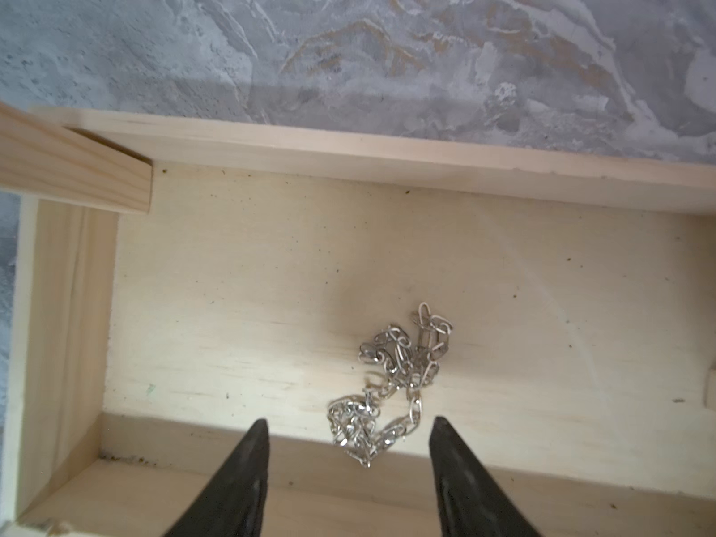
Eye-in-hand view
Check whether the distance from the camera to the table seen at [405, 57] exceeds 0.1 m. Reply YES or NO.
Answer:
YES
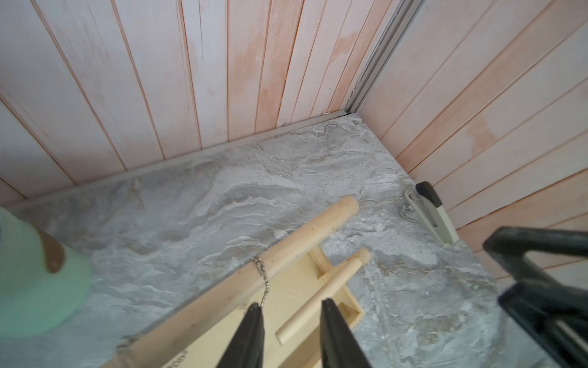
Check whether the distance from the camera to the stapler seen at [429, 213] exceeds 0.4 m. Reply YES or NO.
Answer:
YES
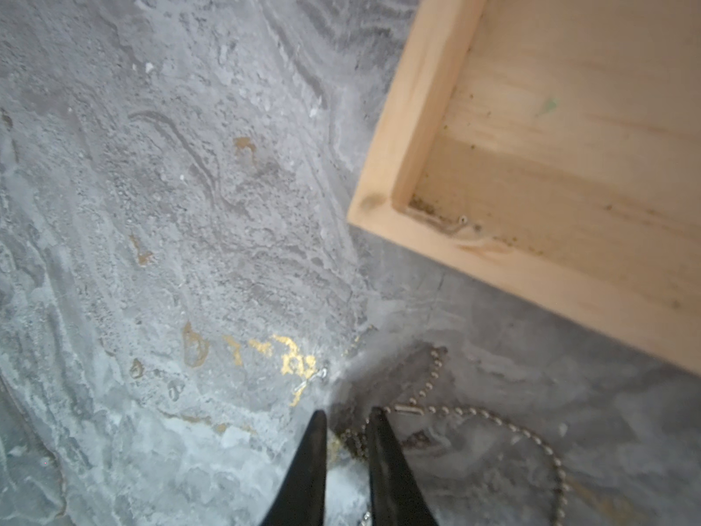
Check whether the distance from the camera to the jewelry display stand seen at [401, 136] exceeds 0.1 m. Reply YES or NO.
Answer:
NO
